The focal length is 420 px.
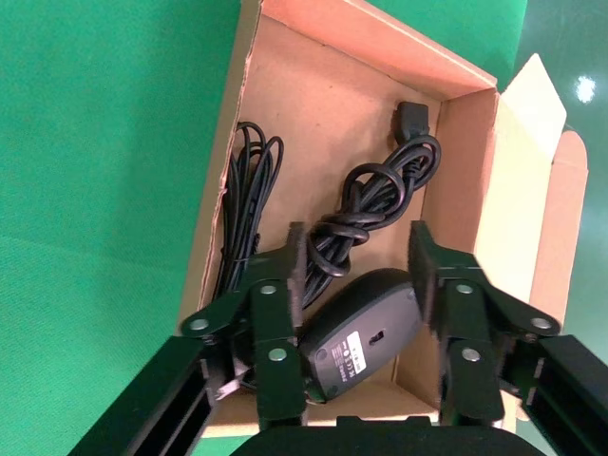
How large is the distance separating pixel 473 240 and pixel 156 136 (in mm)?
212

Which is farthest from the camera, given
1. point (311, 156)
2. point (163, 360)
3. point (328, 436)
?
point (311, 156)

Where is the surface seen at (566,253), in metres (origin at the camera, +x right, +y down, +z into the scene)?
(0.276, 0.026, 0.413)

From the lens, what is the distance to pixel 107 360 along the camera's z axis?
223 millimetres

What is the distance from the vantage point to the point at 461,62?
26.6cm

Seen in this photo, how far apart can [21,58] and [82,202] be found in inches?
2.75

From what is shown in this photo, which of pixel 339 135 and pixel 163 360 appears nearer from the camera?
pixel 163 360

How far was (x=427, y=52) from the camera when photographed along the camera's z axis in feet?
0.852

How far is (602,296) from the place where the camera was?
0.470 meters

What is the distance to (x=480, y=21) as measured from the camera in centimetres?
34.6

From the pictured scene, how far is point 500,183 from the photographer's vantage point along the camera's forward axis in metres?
0.347

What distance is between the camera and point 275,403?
0.274 ft

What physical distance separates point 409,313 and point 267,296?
172mm

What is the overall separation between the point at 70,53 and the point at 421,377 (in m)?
0.283

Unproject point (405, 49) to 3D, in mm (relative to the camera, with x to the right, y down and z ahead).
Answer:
(65, -114, 261)

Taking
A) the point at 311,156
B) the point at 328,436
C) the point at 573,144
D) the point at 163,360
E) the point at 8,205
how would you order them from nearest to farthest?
the point at 328,436, the point at 163,360, the point at 8,205, the point at 311,156, the point at 573,144

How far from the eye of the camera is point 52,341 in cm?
21.1

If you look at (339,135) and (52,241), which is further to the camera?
(339,135)

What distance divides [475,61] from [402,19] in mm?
84

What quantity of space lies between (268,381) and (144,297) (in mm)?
162

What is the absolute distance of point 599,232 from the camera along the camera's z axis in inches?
18.07

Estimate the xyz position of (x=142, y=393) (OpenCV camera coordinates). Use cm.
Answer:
(-3.3, 3.4, 8.7)

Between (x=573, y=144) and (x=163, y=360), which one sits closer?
(x=163, y=360)
